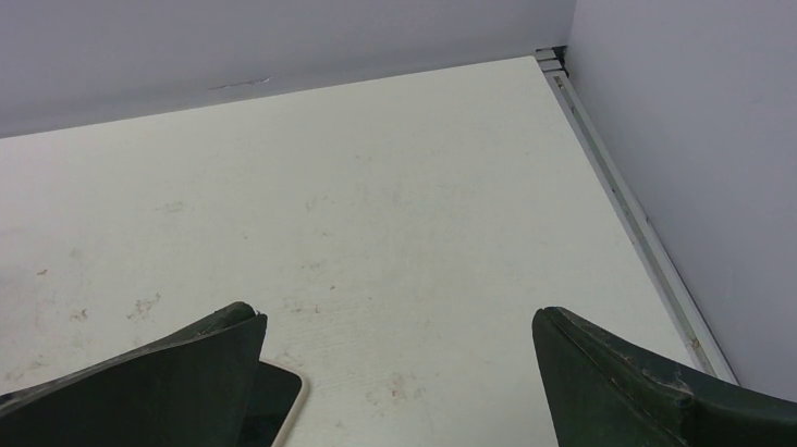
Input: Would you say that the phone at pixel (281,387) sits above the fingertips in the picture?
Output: no
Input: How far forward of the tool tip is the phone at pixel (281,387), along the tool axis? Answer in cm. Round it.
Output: 9
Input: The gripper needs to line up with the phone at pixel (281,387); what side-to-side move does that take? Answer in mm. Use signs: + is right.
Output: -105
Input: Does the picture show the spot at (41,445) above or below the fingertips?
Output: below
